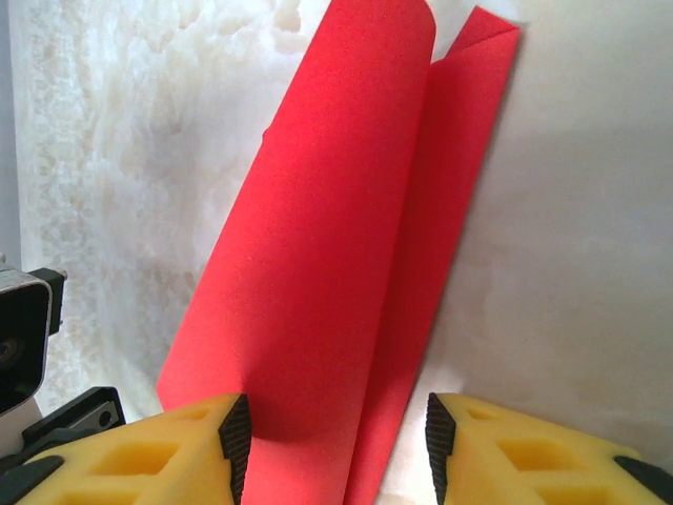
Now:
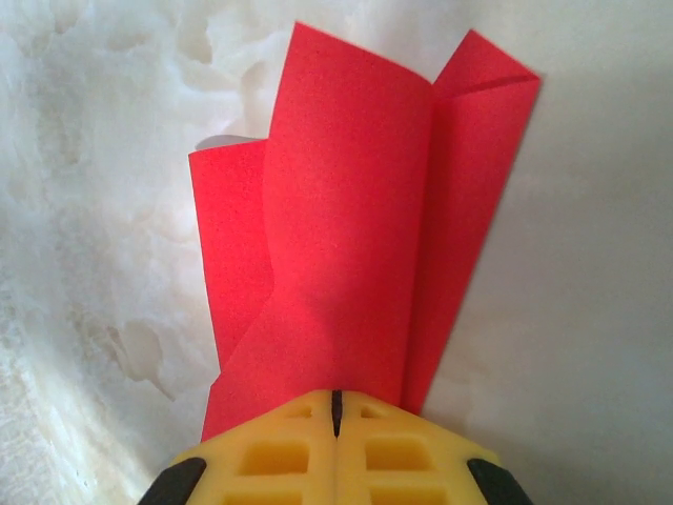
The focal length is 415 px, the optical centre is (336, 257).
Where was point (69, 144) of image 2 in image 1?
[176, 117]
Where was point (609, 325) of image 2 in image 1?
[603, 190]
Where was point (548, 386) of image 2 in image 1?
[553, 254]
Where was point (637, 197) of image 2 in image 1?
[624, 78]
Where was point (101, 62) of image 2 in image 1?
[212, 45]
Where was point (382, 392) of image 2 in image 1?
moved
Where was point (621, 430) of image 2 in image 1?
[614, 283]
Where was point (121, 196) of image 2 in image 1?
[212, 152]
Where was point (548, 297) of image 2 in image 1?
[554, 174]
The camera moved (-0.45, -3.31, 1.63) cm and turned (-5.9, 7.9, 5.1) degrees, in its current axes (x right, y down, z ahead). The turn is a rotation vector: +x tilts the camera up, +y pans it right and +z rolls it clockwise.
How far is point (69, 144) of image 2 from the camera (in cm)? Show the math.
Same point in image 1: (176, 117)
Lens distortion: small
Without the rotation = (176, 117) rotated by (5.9, -7.9, -5.1) degrees = (82, 75)
Shift in y = 75 - 144 = -69 px
Pixels from centre = 75 - 257 = -182 px
Depth = (focal length * move down - pixels from centre * move ahead) / shift = (415 * (-3.31) - (-182) * 1.63) / (-69) = (-1373.65 - (-296.66)) / (-69) = -1076.99 / (-69) = 15.6 cm
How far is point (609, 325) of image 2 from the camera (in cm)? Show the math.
Same point in image 1: (603, 190)
Lens distortion: small
Without the rotation = (603, 190) rotated by (5.9, -7.9, -5.1) degrees = (525, 132)
Shift in y = 132 - 325 = -193 px
Pixels from centre = 132 - 257 = -125 px
Depth = (focal length * move down - pixels from centre * move ahead) / shift = (415 * (-3.31) - (-125) * 1.63) / (-193) = (-1373.65 - (-203.75)) / (-193) = -1169.9 / (-193) = 6.1 cm
